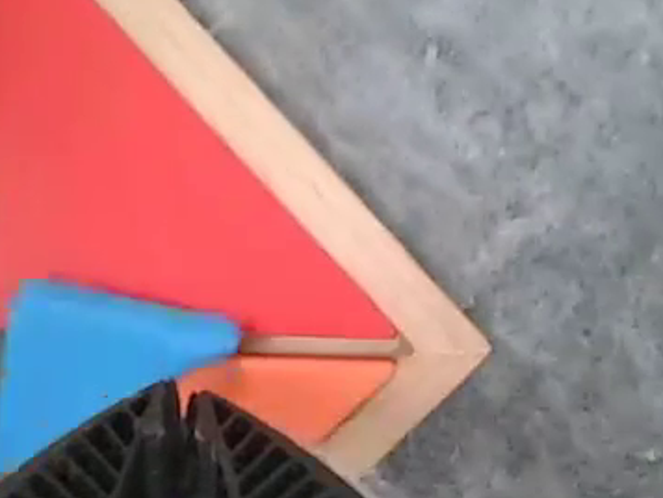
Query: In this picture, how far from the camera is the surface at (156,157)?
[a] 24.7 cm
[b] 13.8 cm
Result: b
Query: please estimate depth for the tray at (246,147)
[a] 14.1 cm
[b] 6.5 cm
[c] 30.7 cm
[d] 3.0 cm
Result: a
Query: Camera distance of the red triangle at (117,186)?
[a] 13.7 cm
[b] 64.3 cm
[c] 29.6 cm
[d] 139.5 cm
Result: a
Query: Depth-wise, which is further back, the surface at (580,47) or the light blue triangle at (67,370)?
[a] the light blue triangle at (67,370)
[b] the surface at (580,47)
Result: b
